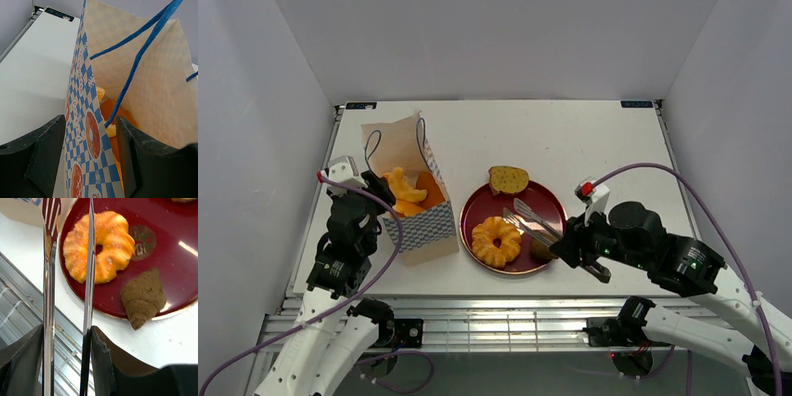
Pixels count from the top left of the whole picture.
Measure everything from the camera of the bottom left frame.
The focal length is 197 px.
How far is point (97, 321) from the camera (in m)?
0.38
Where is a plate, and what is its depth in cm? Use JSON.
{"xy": [195, 245], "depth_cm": 34.2}
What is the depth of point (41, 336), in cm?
13.2
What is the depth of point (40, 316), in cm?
43.6
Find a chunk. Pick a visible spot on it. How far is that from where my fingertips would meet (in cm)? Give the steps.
Where the fingertips would meet: pixel (67, 329), depth ≈ 14.9 cm
Chunk: pixel (143, 296), depth ≈ 30.9 cm
Ahead = object depth - fingertip depth = 30.9 - 14.9 = 16.0 cm
Right of the fingertips ≈ 11.3 cm
Down from the fingertips ≈ -3.5 cm
Distance = √(ahead² + right² + down²) = √(16.0² + 11.3² + (-3.5)²) = 19.9 cm
